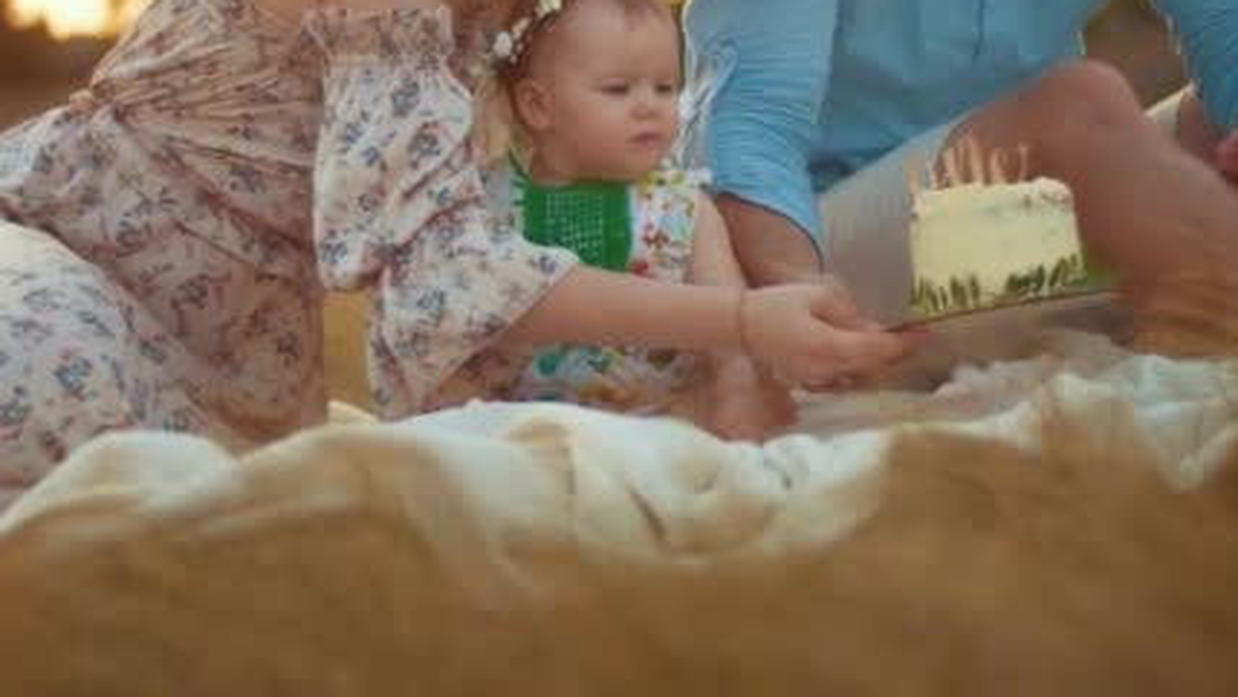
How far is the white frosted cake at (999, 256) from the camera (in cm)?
287.1
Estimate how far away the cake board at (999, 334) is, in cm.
309.8
